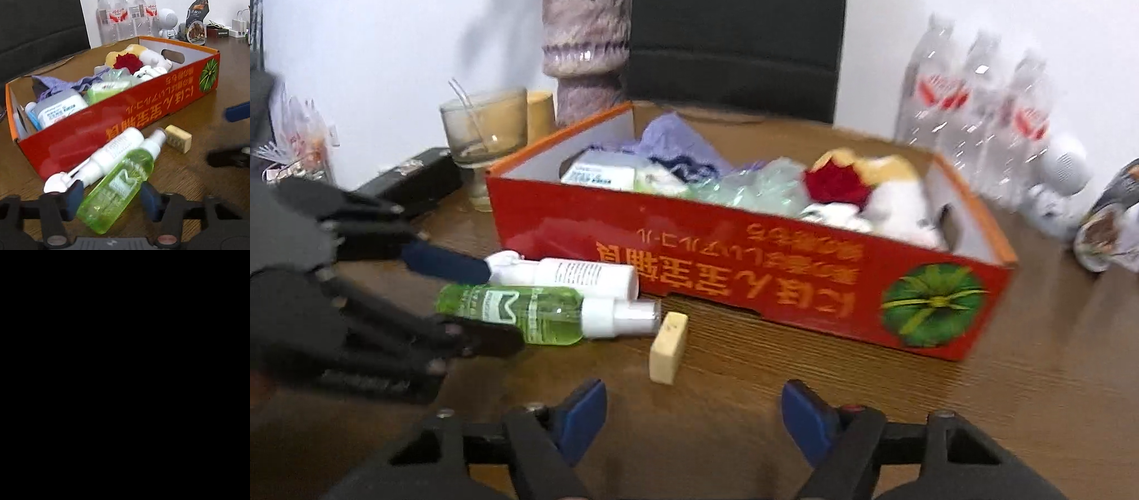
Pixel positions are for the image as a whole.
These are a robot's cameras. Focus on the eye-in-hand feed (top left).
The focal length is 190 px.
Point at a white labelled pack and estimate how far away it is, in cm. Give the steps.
Position in the image: (61, 108)
Edges: (36, 118), (81, 95)
Size in pixels = √((81 − 36)² + (118 − 95)²) = 51 px
True size ≈ 6.2 cm
Depth = focal length × true size ÷ size in pixels = 190 × 6.2 ÷ 51 = 23.1 cm
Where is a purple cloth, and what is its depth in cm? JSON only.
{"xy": [68, 84], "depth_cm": 25.2}
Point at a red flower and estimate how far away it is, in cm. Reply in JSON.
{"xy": [128, 61], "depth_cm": 33.1}
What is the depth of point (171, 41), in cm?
33.6
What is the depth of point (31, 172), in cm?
22.1
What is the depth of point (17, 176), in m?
0.219
